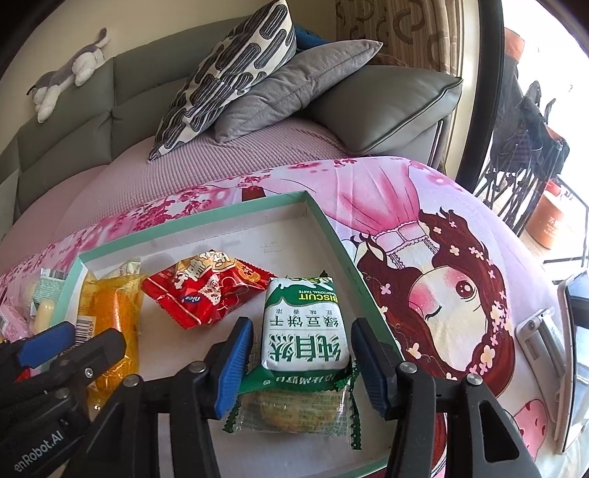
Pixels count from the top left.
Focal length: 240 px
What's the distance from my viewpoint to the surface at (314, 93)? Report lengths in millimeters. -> 429 millimeters
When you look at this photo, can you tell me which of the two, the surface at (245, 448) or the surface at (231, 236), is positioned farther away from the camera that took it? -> The surface at (231, 236)
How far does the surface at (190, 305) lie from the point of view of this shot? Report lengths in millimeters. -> 130 millimeters
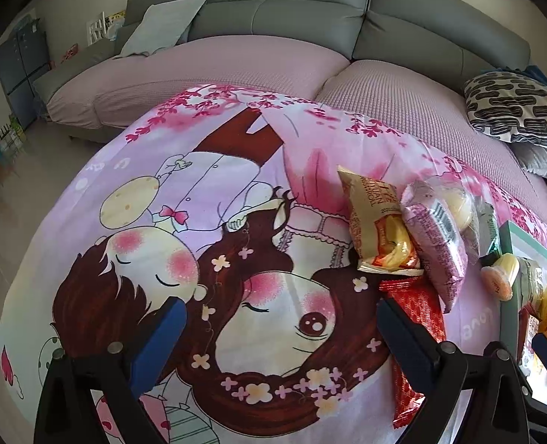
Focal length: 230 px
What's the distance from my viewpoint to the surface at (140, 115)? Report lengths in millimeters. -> 505 millimeters
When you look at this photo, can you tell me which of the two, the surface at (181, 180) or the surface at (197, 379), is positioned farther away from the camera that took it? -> The surface at (181, 180)
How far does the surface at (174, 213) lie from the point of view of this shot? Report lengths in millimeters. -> 182 millimeters
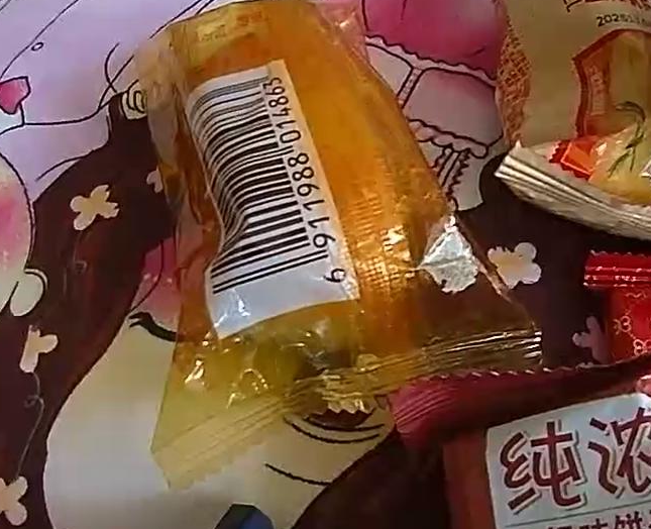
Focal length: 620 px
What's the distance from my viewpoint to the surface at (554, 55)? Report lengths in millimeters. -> 130 millimeters
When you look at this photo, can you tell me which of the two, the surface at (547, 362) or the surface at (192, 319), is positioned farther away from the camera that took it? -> The surface at (547, 362)
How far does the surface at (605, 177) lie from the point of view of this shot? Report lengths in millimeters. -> 113 millimeters
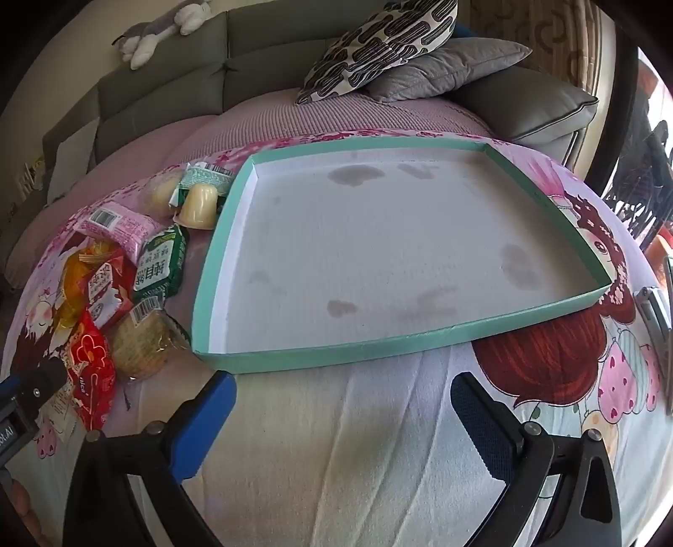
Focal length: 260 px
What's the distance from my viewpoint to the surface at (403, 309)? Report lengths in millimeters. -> 153 millimeters
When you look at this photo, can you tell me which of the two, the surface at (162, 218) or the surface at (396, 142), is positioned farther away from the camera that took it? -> The surface at (396, 142)
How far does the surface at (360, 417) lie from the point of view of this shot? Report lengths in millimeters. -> 120 millimeters
